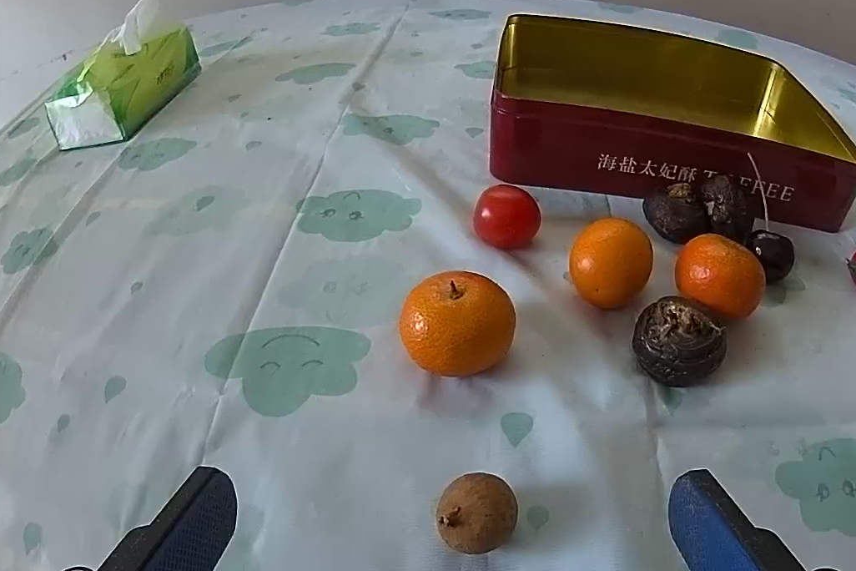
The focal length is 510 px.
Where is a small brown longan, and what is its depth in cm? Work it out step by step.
Location: (479, 507)
Edge pixels: (436, 513), (517, 513)
Apparent size = 517 − 436 = 81 px
Real size ≈ 2.4 cm
Depth = focal length × real size / apparent size = 510 × 2.4 / 81 = 15.1 cm
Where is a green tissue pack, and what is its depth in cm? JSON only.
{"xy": [145, 59], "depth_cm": 34.7}
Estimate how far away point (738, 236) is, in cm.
23.2
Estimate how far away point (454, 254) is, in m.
0.24
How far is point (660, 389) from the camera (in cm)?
18.9
